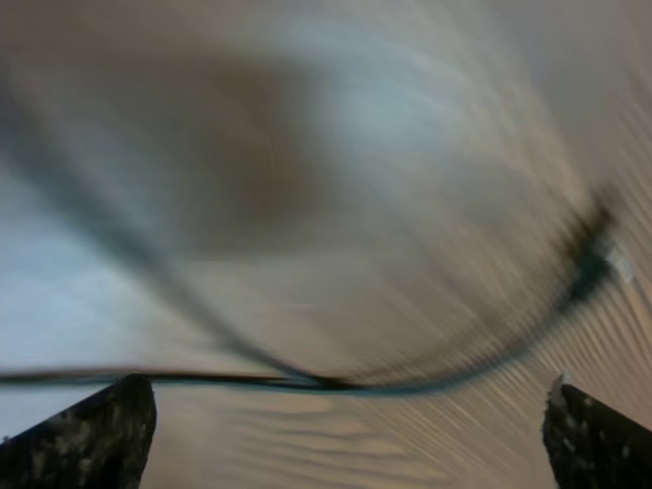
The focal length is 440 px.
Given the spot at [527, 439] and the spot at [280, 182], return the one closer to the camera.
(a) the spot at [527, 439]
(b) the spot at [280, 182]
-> (b) the spot at [280, 182]
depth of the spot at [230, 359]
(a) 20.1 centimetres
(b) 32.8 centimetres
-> (a) 20.1 centimetres
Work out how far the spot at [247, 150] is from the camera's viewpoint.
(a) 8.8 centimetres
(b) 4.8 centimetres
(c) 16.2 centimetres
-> (c) 16.2 centimetres
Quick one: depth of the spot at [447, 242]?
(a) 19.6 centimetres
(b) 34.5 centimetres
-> (a) 19.6 centimetres
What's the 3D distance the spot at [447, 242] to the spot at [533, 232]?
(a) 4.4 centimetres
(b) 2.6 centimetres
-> (a) 4.4 centimetres
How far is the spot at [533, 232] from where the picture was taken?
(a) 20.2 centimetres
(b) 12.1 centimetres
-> (a) 20.2 centimetres
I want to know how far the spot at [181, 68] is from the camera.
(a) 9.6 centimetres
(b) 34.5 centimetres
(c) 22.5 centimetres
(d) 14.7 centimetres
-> (d) 14.7 centimetres
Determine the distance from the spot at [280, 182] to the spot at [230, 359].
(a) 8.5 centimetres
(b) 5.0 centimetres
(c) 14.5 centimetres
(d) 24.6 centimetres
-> (a) 8.5 centimetres
